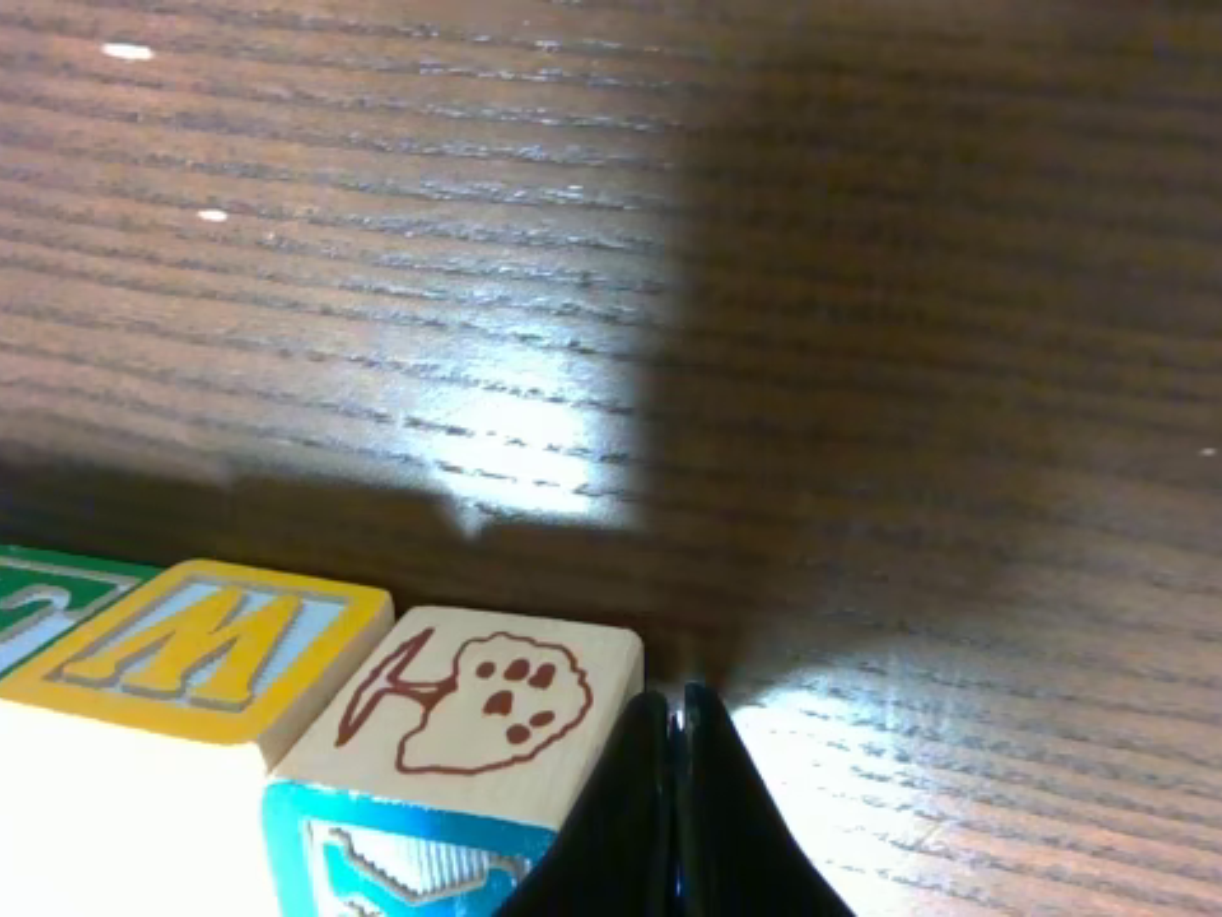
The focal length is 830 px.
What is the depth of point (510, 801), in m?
0.08
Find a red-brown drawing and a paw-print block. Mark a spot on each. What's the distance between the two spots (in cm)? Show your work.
Red-brown drawing: pixel (507, 701), depth ≈ 8.8 cm
Paw-print block: pixel (428, 778), depth ≈ 8.0 cm
Offset across the image ≈ 0.8 cm
Depth offset = 8.8 - 8.0 = 0.8 cm
Distance = sqrt(offset across the image^2 + depth offset^2) = sqrt(0.8^2 + 0.8^2) = 1.1 cm
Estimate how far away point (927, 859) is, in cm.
10.2
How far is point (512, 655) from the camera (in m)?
0.09
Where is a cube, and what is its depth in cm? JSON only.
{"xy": [146, 722], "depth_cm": 8.1}
